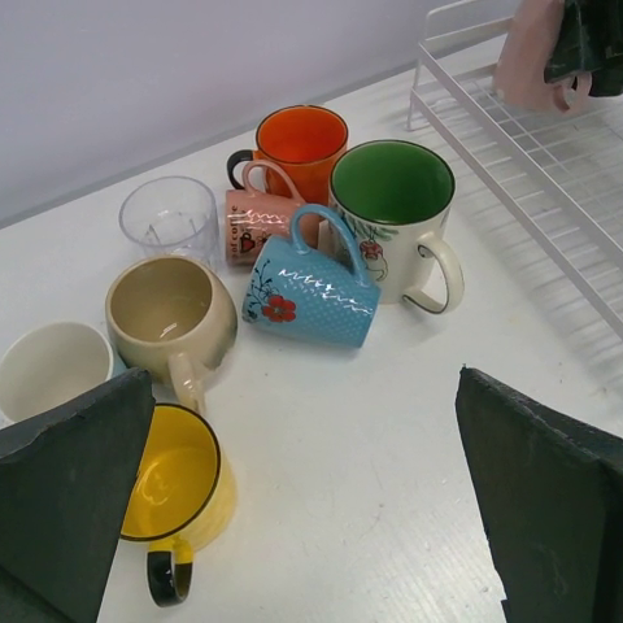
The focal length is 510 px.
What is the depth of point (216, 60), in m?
0.572
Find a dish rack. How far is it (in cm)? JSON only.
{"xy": [611, 184], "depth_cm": 55.6}
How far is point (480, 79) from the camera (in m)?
0.651
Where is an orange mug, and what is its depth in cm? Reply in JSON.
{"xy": [303, 139], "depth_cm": 53.1}
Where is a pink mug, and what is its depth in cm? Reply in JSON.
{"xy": [519, 85], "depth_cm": 53.9}
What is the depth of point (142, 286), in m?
0.413
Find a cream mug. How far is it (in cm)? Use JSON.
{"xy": [170, 312], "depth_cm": 43.5}
